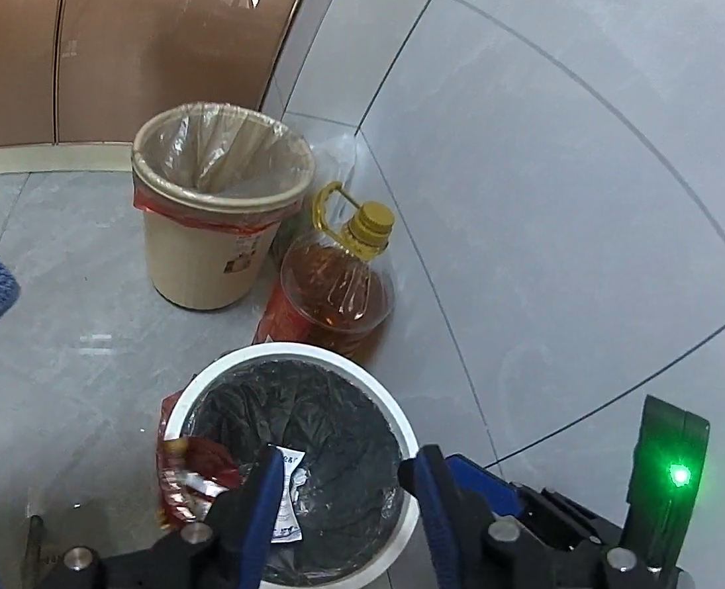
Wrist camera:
How far from the camera would you say point 37,569 is in centimeters? Approximately 29.0 cm
Looking at this photo, is point 499,149 or point 30,296 farther from where the picture was taken? Point 30,296
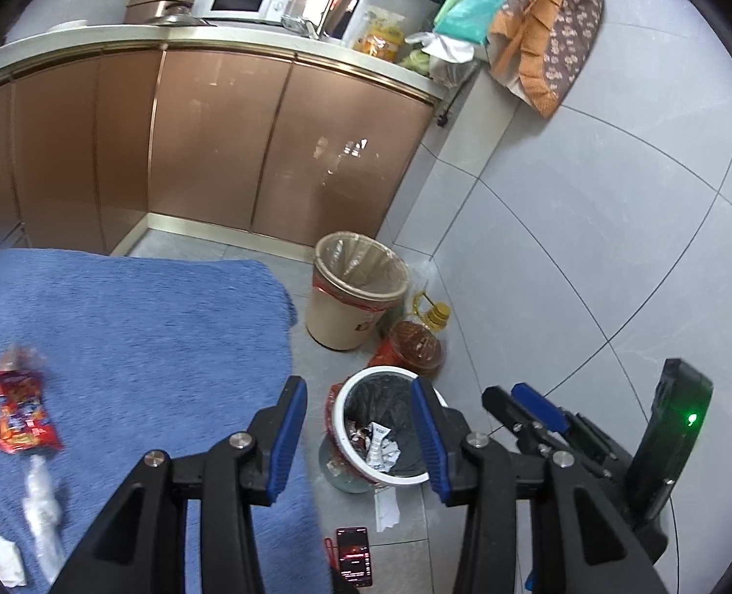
How far from the camera would you say point 381,482 is in centimeters? Approximately 42.7 cm
Looking at this photo, is point 342,102 or point 202,368 farther from where the picture was taken? Point 342,102
